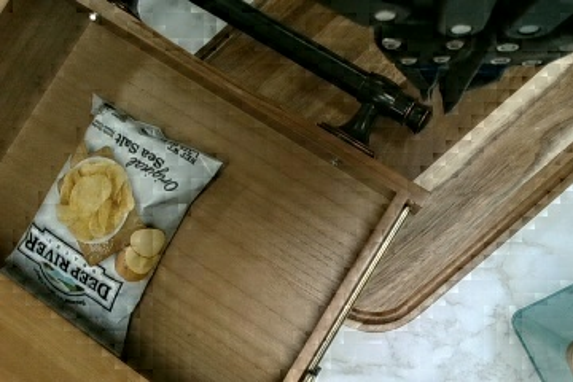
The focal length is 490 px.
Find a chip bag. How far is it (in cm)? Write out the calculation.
Pixel: (83, 260)
Edge pixels: (48, 193), (161, 254)
Span in the image = √((161 - 48)² + (254 - 193)²) = 128 px
Actual span ≈ 10.8 cm
Distance = focal length · actual span / span in the image = 490 · 10.8 / 128 = 41.3 cm
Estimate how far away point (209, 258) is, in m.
0.428
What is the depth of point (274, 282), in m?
0.420
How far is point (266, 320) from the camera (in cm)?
41.7
